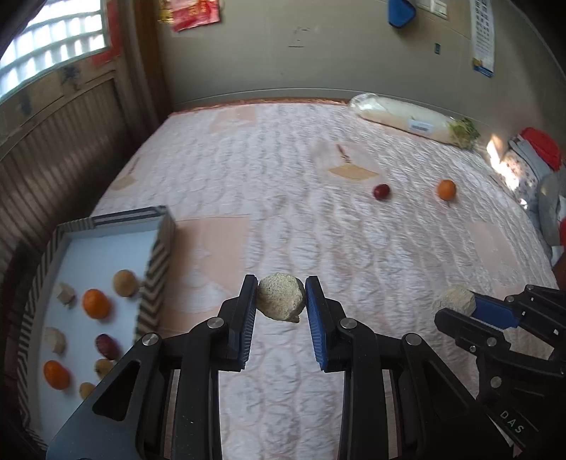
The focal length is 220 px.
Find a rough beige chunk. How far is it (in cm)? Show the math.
Location: (279, 291)
Endpoints: (278, 320), (284, 273)
Size in the image = sqrt((284 - 278)^2 + (320 - 273)^2) = 47 px
Real size: about 2.6 cm
Distance = focal length * real size / size in the image = 220 * 2.6 / 47 = 12.2 cm
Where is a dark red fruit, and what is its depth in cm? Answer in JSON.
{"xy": [382, 190], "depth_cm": 25.3}
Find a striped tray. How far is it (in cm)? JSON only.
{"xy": [95, 257], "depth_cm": 20.9}
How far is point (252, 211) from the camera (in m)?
0.250
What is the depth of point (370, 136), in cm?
37.9
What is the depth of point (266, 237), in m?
0.226
